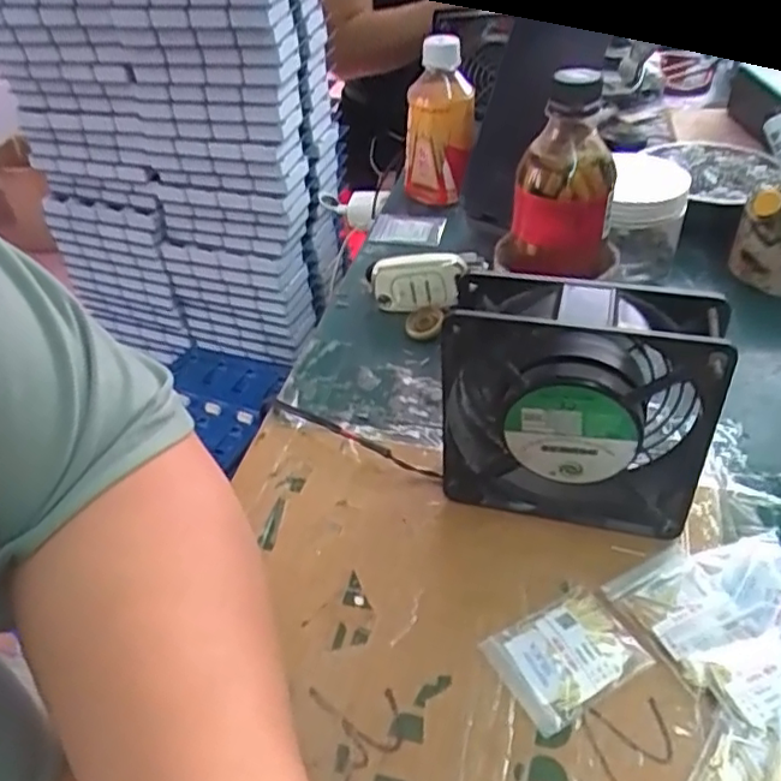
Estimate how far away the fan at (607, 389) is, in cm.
34.0
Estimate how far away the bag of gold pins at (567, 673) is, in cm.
30.7
